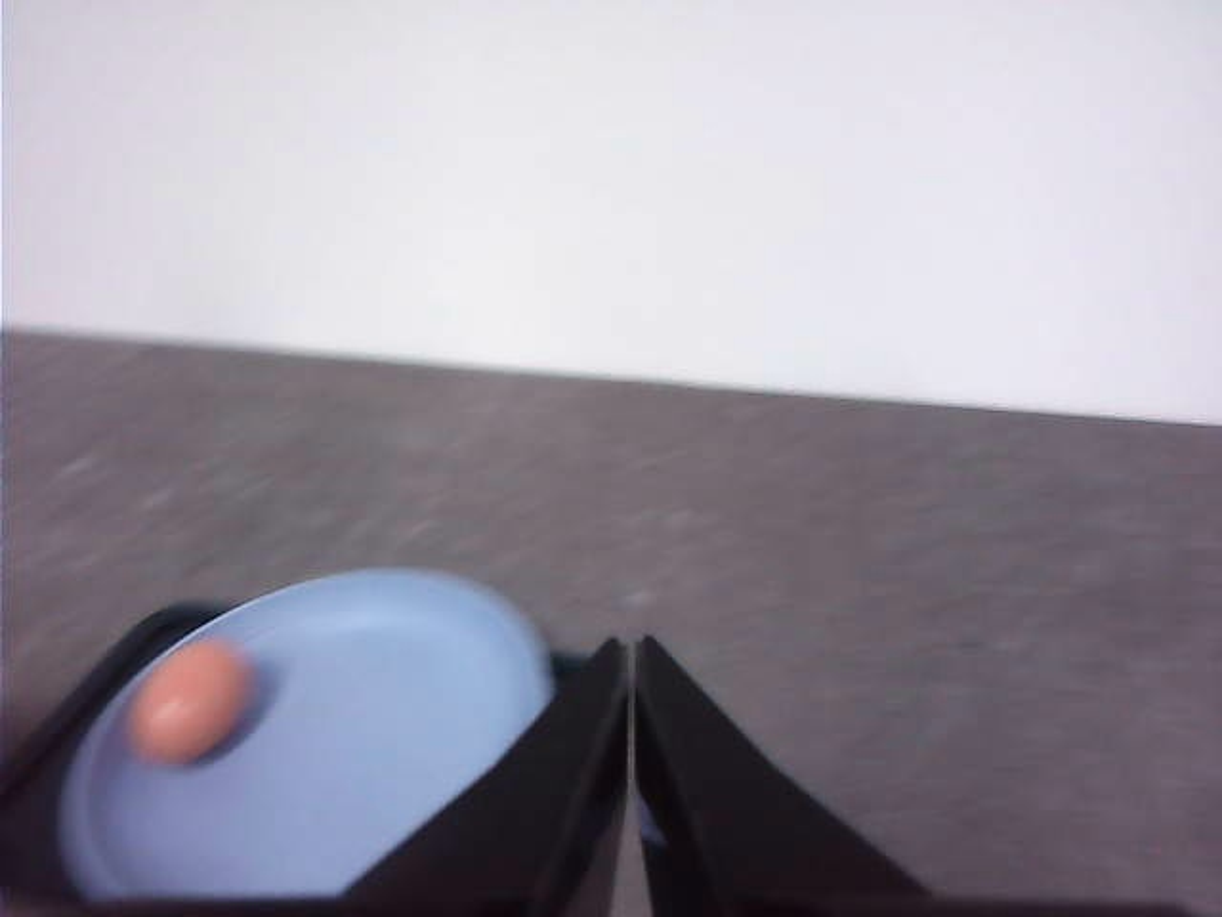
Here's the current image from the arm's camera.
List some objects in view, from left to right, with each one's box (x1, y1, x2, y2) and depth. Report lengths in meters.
1. light blue plate: [59, 569, 552, 900], 0.436 m
2. orange ball: [128, 640, 254, 764], 0.389 m

